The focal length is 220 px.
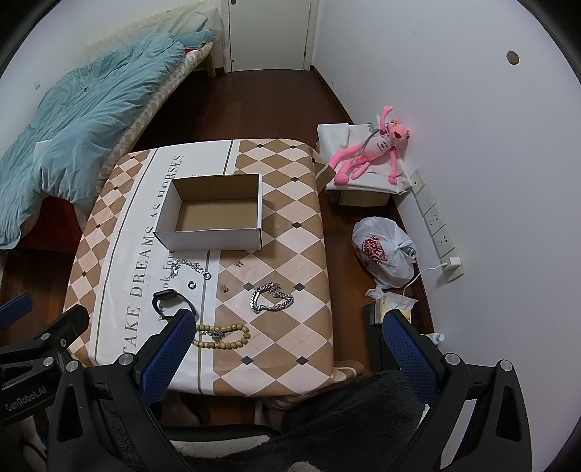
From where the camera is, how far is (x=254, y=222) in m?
0.42

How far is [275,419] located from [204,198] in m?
0.59

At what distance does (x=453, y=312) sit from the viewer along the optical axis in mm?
589

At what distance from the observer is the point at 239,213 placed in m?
0.43

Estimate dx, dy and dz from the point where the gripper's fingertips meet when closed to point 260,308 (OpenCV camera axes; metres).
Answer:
(-0.046, 0.060, 0.214)

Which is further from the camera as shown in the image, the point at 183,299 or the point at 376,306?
the point at 376,306

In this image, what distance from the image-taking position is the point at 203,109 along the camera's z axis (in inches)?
55.20

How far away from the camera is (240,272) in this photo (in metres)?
0.37

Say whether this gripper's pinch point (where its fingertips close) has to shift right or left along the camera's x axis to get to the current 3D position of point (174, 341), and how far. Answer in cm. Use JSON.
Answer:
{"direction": "left", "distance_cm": 5.1}

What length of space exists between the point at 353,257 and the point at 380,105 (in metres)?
0.78

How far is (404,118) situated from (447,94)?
0.28 metres

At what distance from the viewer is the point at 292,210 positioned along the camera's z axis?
17.33 inches

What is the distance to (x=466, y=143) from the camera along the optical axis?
1.526ft

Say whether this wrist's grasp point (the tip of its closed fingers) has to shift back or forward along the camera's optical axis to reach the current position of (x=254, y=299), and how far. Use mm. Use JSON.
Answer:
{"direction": "forward", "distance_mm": 222}

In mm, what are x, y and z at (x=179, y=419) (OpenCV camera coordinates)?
(-326, 514, 462)

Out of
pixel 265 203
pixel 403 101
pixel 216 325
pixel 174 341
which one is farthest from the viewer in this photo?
pixel 403 101

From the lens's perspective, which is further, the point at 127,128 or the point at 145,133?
the point at 145,133

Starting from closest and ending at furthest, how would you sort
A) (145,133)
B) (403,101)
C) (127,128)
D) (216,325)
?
(216,325), (127,128), (403,101), (145,133)

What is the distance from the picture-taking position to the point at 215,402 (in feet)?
1.97

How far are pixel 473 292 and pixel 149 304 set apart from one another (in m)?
0.83

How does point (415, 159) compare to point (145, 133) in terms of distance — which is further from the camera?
point (145, 133)

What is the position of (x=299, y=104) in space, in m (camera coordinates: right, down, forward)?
(0.082, -1.119, 1.493)

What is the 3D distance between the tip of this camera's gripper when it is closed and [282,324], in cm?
22.6

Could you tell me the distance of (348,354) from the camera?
0.72 meters

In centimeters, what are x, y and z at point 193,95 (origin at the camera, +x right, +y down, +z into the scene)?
(-86.0, -136.1, 153.6)

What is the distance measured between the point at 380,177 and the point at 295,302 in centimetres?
73.8

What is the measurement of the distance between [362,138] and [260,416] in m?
1.19
